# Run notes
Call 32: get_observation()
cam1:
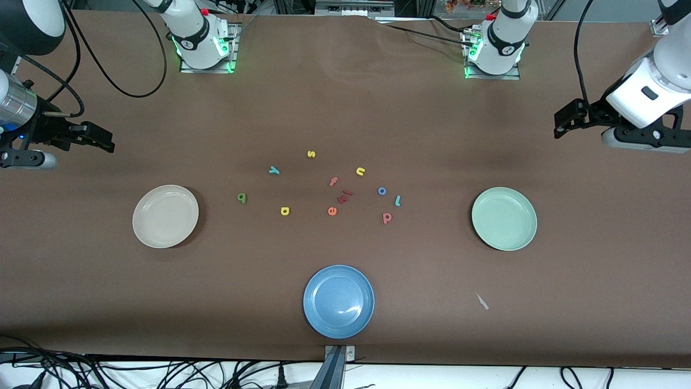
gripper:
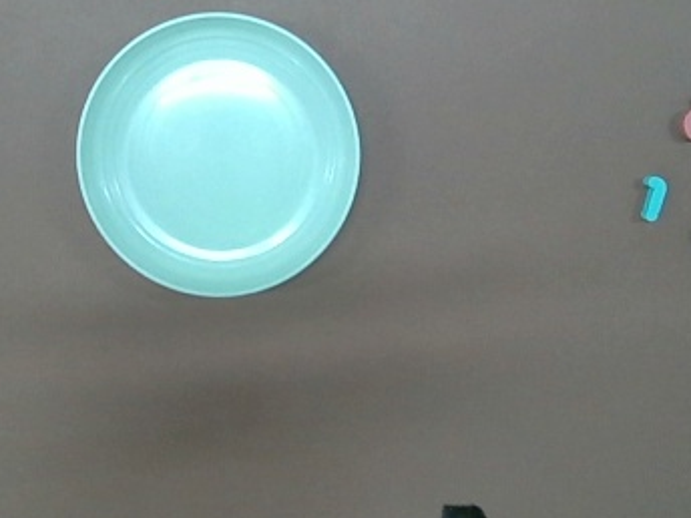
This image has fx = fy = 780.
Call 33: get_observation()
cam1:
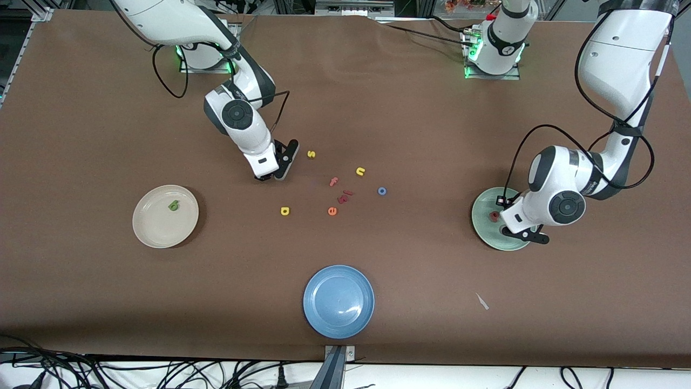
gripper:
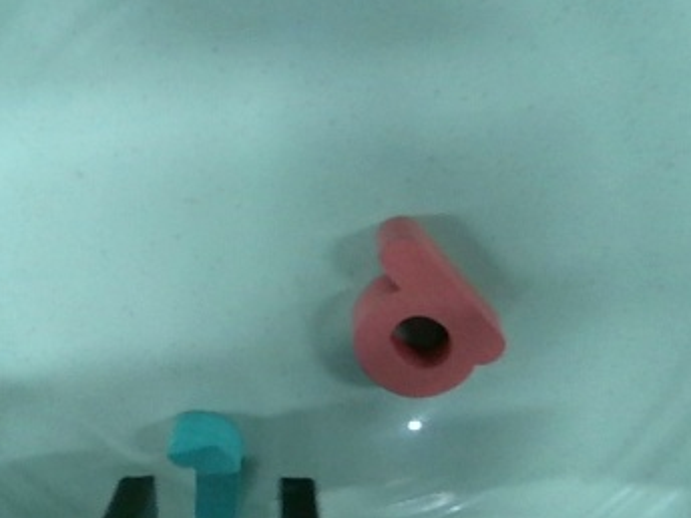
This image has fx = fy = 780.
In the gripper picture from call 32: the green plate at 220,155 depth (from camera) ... 21.8 inches
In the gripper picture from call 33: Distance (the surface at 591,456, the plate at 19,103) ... 5.1 inches
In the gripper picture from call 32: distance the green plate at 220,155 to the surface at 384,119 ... 4.8 inches
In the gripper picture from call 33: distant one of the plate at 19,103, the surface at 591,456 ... the surface at 591,456
